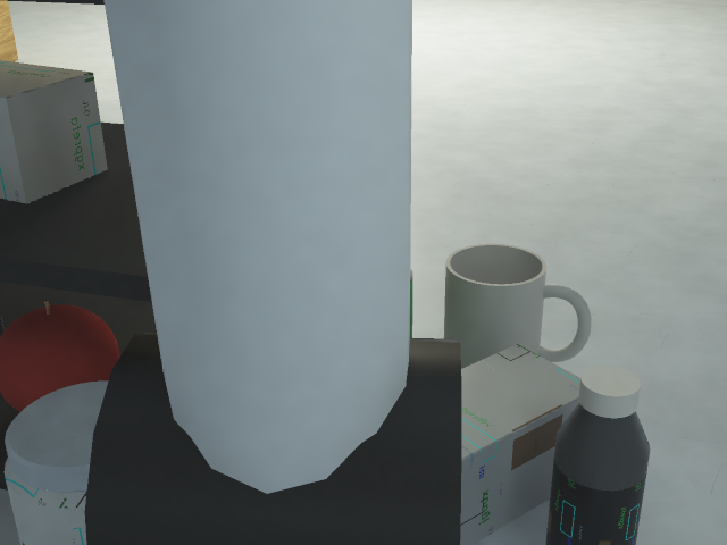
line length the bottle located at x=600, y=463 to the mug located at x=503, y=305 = 0.202 m.
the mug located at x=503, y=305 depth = 0.640 m.
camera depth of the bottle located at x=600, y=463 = 0.453 m.
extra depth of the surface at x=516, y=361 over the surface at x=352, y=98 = 0.361 m.
